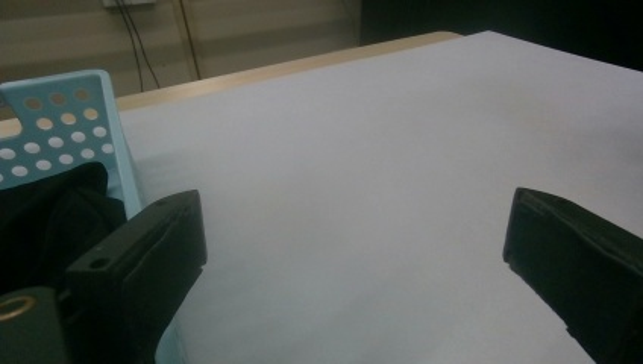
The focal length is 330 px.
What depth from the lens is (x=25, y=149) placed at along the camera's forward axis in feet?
0.80

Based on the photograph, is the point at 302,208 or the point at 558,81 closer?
the point at 302,208

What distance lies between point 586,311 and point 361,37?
1.63 metres

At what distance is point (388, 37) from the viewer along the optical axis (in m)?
1.48

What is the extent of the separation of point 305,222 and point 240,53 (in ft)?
4.75

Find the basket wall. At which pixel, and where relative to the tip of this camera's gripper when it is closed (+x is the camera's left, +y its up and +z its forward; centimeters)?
[72,137], offset (20.5, 4.3, 14.2)

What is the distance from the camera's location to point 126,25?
118.7 cm

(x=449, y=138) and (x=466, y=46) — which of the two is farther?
(x=466, y=46)

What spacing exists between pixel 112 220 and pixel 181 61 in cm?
135.6

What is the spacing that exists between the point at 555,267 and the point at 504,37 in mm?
646

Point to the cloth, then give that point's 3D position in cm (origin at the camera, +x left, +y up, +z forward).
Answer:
(52,220), at (16.5, -2.3, 19.9)

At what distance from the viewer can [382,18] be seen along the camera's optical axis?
1.45m

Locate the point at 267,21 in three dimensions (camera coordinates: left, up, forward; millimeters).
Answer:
(246, 727, 1487)

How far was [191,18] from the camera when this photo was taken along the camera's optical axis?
1.31m

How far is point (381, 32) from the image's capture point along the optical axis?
1487 mm

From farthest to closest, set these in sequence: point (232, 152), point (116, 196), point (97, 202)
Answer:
1. point (232, 152)
2. point (116, 196)
3. point (97, 202)

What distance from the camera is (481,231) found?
0.23 m

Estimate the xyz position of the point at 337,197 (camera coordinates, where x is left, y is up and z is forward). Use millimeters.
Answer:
(-12, -12, 261)

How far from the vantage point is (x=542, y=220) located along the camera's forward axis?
0.08 m
